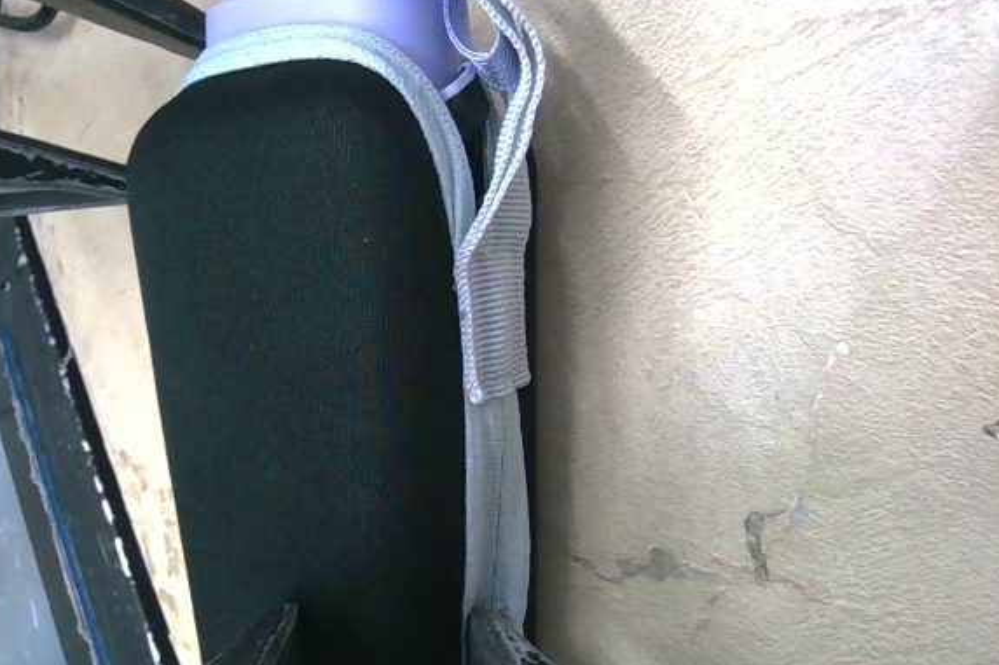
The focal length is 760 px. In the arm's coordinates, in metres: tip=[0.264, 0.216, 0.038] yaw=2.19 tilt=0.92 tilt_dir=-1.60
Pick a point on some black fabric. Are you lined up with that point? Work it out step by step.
Black fabric: pixel (283, 191)
Where the gripper would land if lowered straight down: (391, 596)
Gap right in the image ≈ -0.010 m
Gap up in the image ≈ 0.075 m
Image right, in the arm's axes = (cos(yaw), sin(yaw)) = (cos(2.19), sin(2.19)) = (-0.580, 0.814)
Image up, in the arm's axes = (-sin(yaw), cos(yaw)) = (-0.814, -0.580)
Move = gap right · image right + gap up · image up = -0.010 · (-0.580, 0.814) + 0.075 · (-0.814, -0.580) = (-0.055, -0.052) m
Goal = tip + move = (0.264, 0.216) + (-0.055, -0.052) = (0.209, 0.164) m
Length of the move = √((-0.055)² + (-0.052)²) = 0.076 m
Lined up (within 0.02 m)? 0.076 ≥ 0.02, so no
